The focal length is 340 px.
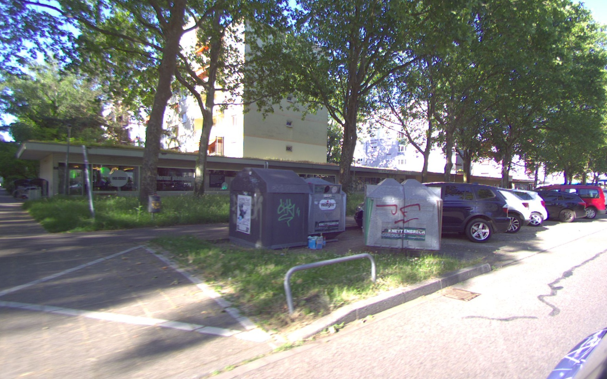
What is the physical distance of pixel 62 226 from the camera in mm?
8803

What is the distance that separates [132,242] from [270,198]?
10.3 ft

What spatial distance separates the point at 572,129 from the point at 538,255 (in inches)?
1097

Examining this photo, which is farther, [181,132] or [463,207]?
[181,132]

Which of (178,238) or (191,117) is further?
(191,117)

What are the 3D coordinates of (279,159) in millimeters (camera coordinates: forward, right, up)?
(31923, -2280, 2741)

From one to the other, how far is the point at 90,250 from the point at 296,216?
4.14m

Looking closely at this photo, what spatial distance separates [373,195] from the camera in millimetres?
6742

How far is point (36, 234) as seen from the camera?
7.68 m

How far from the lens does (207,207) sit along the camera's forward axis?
11.5m

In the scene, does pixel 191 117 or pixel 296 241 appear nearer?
pixel 296 241

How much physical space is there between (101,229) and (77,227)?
587mm

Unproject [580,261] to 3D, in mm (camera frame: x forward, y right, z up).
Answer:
(7150, 5921, -1474)

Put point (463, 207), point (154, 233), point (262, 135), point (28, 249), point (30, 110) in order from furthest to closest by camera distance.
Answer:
point (30, 110), point (262, 135), point (463, 207), point (154, 233), point (28, 249)

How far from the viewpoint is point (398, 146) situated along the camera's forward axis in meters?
72.6

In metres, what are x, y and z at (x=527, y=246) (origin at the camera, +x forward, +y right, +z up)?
(8.81, 5.90, -1.44)

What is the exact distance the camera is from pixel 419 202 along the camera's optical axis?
21.8 ft

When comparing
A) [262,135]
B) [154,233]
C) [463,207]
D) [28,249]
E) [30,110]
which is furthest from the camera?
[30,110]

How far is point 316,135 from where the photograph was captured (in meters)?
40.5

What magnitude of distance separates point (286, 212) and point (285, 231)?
1.33 feet

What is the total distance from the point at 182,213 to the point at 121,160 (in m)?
17.3

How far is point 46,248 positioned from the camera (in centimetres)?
643

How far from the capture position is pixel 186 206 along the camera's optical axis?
11.5 meters
